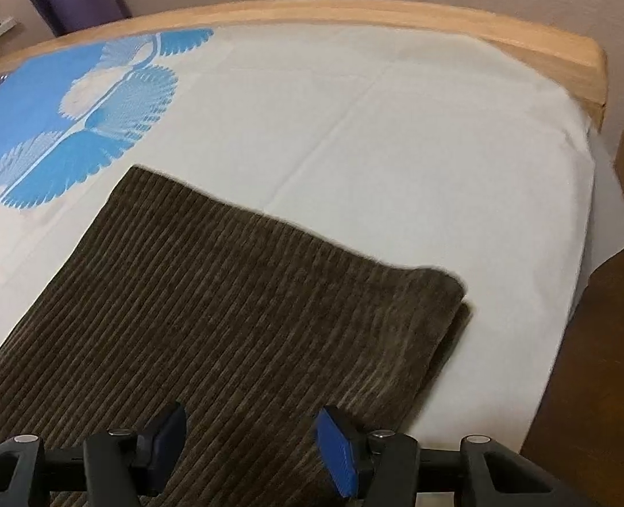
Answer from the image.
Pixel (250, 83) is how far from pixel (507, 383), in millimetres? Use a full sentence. The vector from pixel (507, 383) to pixel (250, 83) has a length of 338 millimetres.
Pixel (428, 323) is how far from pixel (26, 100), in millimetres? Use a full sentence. The vector from pixel (26, 100) to pixel (428, 323) has a length of 751 millimetres.
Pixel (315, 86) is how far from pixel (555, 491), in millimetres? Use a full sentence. The vector from pixel (555, 491) to pixel (315, 86) has a length of 350 millimetres.
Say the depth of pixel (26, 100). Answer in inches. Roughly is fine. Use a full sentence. From the viewpoint of this photo, pixel (26, 100) is 24 inches away.
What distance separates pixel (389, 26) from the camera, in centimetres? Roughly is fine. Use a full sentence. The range from the camera to pixel (389, 26) is 36 centimetres.
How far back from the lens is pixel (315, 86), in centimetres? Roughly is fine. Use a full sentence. Pixel (315, 86) sits 36 centimetres from the camera.
